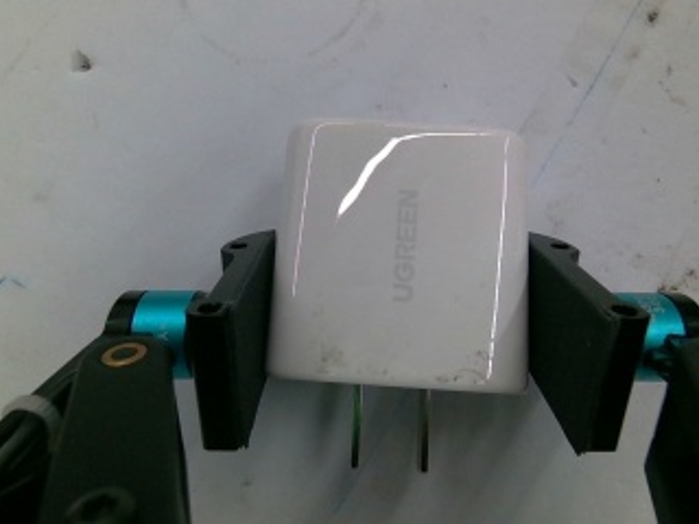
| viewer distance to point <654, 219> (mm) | 114 |
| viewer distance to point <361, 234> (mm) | 80 |
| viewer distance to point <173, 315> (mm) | 77 |
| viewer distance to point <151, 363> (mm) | 66 |
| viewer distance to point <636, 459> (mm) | 103 |
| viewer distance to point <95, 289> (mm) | 112 |
